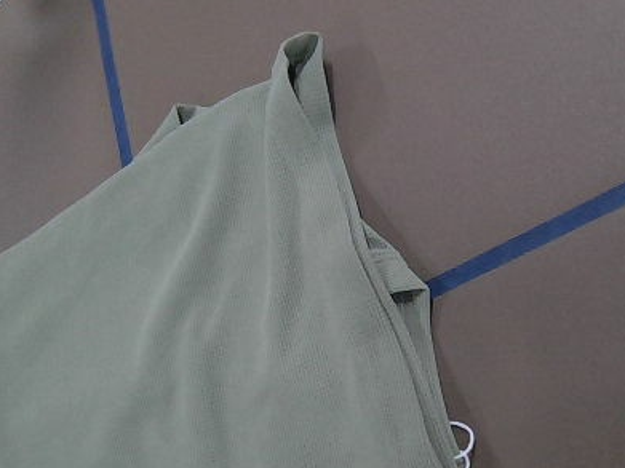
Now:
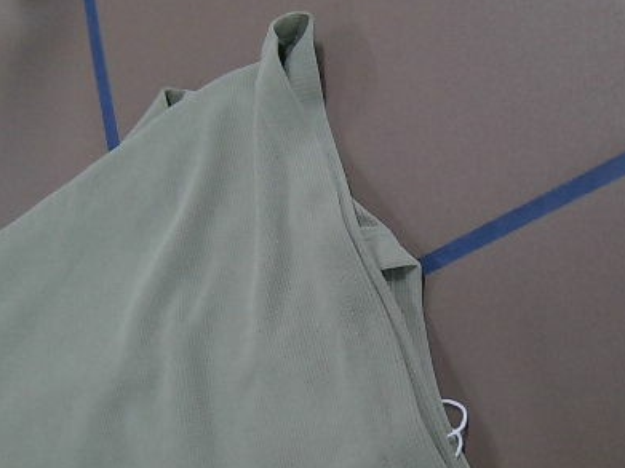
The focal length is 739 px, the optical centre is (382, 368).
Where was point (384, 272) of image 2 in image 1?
[393, 295]
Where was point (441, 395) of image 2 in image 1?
[449, 417]
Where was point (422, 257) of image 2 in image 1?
[430, 280]
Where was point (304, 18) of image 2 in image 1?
[313, 38]
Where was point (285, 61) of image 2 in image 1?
[294, 81]
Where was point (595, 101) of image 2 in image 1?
[599, 129]
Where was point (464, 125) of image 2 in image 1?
[471, 149]
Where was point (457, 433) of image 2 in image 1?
[465, 455]
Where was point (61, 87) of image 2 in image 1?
[74, 100]
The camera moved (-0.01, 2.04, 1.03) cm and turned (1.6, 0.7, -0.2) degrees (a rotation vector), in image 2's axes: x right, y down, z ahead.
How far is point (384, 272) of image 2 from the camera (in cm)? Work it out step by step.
In image 1: (393, 295)
Lens distortion: small
Corrected for the turn = (393, 295) rotated by (-1.6, -0.7, 0.2) degrees = (384, 316)
Shift in y = 316 − 272 = 44 px
Pixels from centre = 316 − 368 = -52 px
Depth = (focal length × move down − pixels from centre × move ahead) / shift = (739 × 2.04 − (-52) × 1.03) / 44 = (1507.56 − (-53.56)) / 44 = 1561.12 / 44 = 35.5 cm
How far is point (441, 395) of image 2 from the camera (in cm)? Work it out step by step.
In image 1: (449, 417)
Lens distortion: small
Corrected for the turn = (449, 417) rotated by (-1.6, -0.7, 0.2) degrees = (440, 438)
Shift in y = 438 − 395 = 43 px
Pixels from centre = 438 − 368 = 70 px
Depth = (focal length × move down − pixels from centre × move ahead) / shift = (739 × 2.04 − 70 × 1.03) / 43 = (1507.56 − 72.1) / 43 = 1435.46 / 43 = 33.4 cm
